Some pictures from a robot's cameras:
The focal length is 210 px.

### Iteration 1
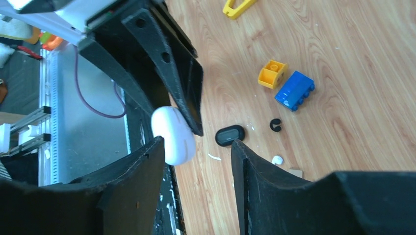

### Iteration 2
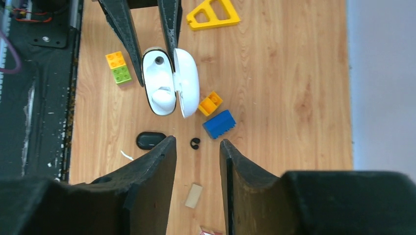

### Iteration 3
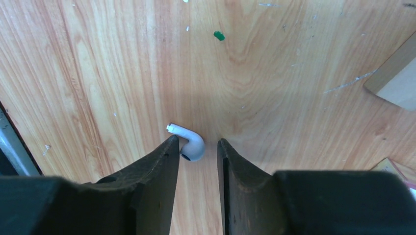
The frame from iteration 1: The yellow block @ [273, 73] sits 11.5 inches from the gripper's fingertips.
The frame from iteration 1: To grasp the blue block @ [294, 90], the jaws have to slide right.
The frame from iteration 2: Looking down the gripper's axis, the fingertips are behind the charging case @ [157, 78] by 1.6 inches.
